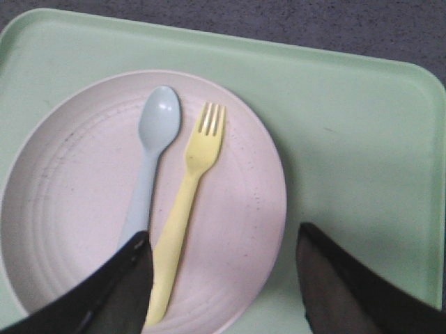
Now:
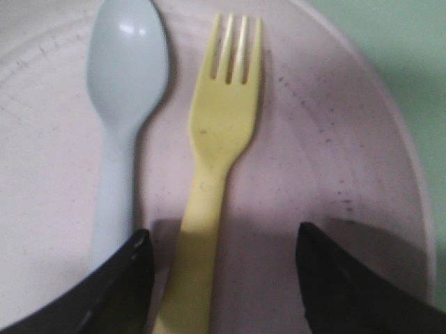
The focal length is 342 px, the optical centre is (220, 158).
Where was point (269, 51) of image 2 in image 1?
[228, 121]
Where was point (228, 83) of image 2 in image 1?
[206, 134]
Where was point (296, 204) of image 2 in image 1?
[234, 199]
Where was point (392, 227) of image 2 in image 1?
[273, 208]
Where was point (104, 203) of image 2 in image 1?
[138, 187]
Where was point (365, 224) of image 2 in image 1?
[263, 208]
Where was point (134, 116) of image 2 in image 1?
[158, 146]
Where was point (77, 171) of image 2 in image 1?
[126, 171]
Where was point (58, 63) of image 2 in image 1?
[125, 118]
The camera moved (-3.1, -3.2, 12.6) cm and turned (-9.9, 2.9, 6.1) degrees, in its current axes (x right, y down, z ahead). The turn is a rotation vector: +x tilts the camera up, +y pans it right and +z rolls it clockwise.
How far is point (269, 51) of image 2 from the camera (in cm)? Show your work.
Same point in image 1: (228, 121)
Lens distortion: small
Without the rotation = (228, 121) rotated by (9.9, -2.9, -6.1) degrees = (203, 60)
Parallax in x = 203 − 269 = -66 px
Pixels from centre = 203 − 220 = -17 px
Depth = (focal length × move right − pixels from centre × move ahead) ÷ parallax = (342 × (-3.1) − (-17) × 12.6) ÷ (-66) = (-1060.2 − (-214.2)) ÷ (-66) = -846 ÷ (-66) = 12.8 cm
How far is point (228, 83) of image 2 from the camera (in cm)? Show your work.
Same point in image 1: (206, 134)
Lens distortion: small
Without the rotation = (206, 134) rotated by (9.9, -2.9, -6.1) degrees = (182, 76)
Parallax in x = 182 − 228 = -46 px
Pixels from centre = 182 − 220 = -38 px
Depth = (focal length × move right − pixels from centre × move ahead) ÷ parallax = (342 × (-3.1) − (-38) × 12.6) ÷ (-46) = (-1060.2 − (-478.8)) ÷ (-46) = -581.4 ÷ (-46) = 12.6 cm
